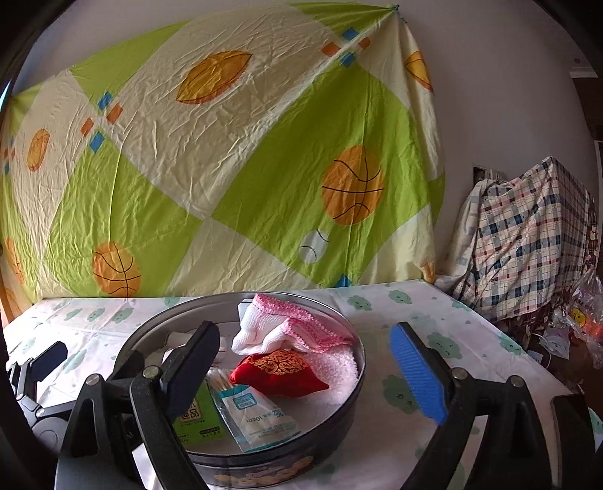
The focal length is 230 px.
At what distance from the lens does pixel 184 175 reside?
1.221ft

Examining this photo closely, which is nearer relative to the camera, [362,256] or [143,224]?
[143,224]

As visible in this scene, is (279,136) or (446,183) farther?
(446,183)

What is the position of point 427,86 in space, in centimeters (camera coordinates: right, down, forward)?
(28.8, -40.7, 37.0)

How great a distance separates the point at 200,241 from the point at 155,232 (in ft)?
0.328

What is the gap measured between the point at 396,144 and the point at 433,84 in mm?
246

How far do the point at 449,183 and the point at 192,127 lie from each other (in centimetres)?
60.2

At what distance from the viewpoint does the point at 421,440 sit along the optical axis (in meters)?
0.147

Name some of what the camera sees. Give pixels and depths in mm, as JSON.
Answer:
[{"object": "green tissue pack", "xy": [196, 415], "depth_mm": 143}, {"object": "round metal tin", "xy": [339, 411], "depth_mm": 135}, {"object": "pink-and-white knitted cloth", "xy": [279, 328], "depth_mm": 214}, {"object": "cotton-swab packet", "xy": [253, 409], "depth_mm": 156}, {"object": "red embroidered pouch", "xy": [279, 371], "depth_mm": 185}]

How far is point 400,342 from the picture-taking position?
100mm

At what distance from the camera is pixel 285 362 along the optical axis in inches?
7.81

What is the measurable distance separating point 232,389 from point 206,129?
1.359 ft

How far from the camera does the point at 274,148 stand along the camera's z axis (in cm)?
39.4

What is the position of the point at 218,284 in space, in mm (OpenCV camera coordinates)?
(-186, 53, 477)

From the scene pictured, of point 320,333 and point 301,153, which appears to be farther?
point 301,153

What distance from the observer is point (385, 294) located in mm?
466

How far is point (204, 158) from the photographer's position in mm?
371

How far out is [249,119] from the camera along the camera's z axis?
0.367 meters
